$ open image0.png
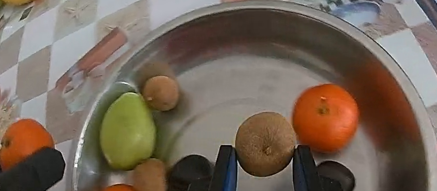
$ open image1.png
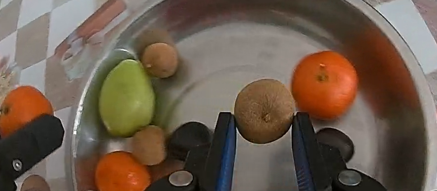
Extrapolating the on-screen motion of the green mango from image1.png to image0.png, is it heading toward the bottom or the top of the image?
the bottom

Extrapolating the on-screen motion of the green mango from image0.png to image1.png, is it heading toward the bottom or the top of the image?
the top

